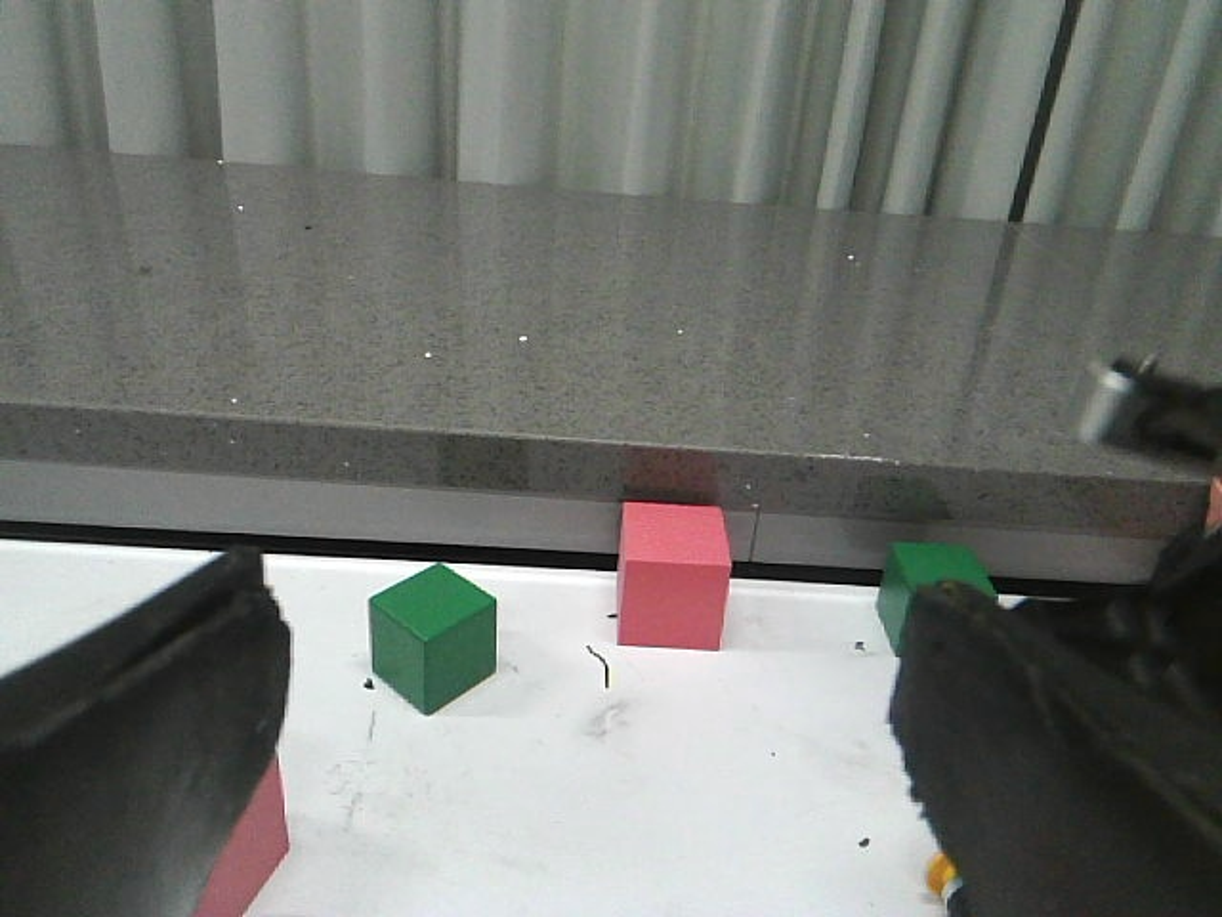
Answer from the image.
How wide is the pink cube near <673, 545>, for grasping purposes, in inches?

2.4 inches.

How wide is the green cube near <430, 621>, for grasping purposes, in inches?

2.9 inches.

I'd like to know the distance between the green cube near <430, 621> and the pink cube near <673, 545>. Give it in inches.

5.5 inches.

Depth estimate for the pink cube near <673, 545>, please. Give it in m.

0.527 metres.

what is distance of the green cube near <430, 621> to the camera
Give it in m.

0.473 metres.

